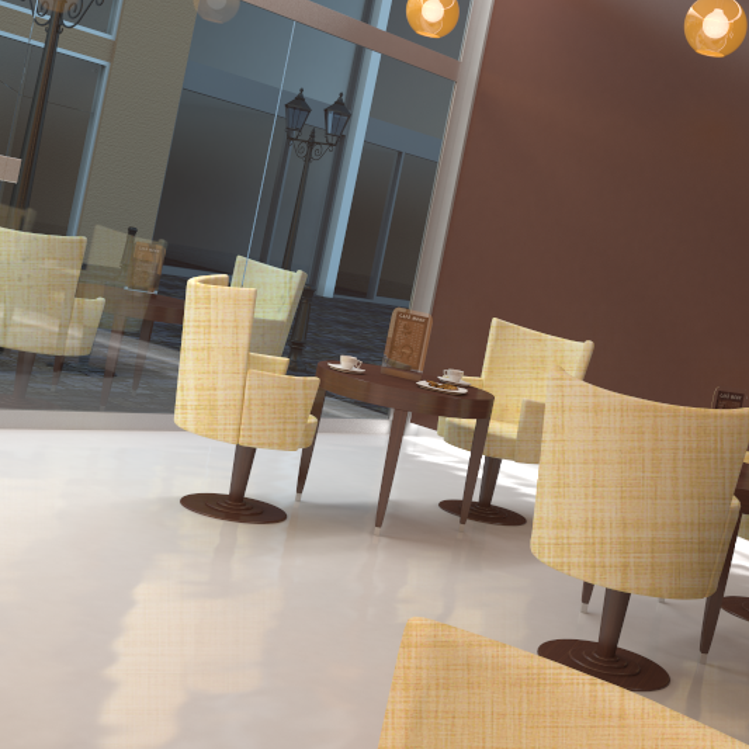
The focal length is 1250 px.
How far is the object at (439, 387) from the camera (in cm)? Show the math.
Edges: (416, 384), (468, 391)
Physical size: about 24.7 cm
Apparent size = sqrt((468 - 416)^2 + (391 - 384)^2) = 52 px
Distance from the camera = focal length * physical size / apparent size = 1250 * 24.7 / 52 = 593.8 cm
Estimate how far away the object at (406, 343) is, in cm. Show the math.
Edges: (412, 310), (400, 369)
Physical size: about 29.5 cm
Apparent size = sqrt((412 - 400)^2 + (369 - 310)^2) = 60 px
Distance from the camera = focal length * physical size / apparent size = 1250 * 29.5 / 60 = 614.6 cm
